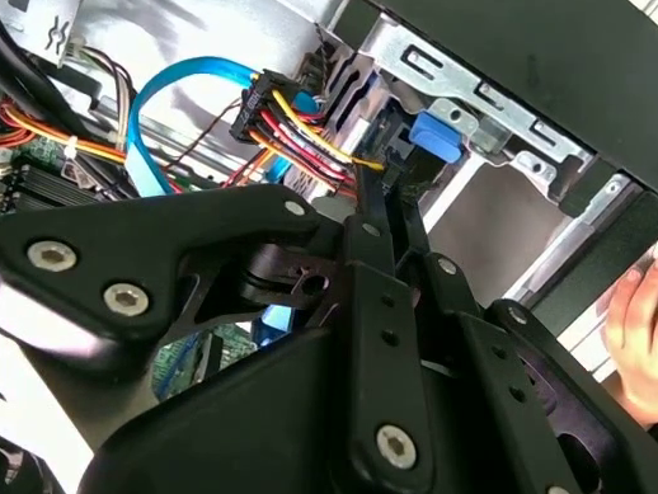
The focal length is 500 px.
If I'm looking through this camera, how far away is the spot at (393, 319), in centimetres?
Its depth is about 8.8 cm.

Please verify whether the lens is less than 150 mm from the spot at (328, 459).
yep

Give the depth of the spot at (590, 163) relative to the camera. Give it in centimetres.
Close to 15.9 cm.

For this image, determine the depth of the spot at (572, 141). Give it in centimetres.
It's roughly 15.3 cm from the lens.

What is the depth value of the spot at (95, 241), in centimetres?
About 7.7 cm from the camera.

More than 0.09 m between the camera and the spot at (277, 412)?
nope

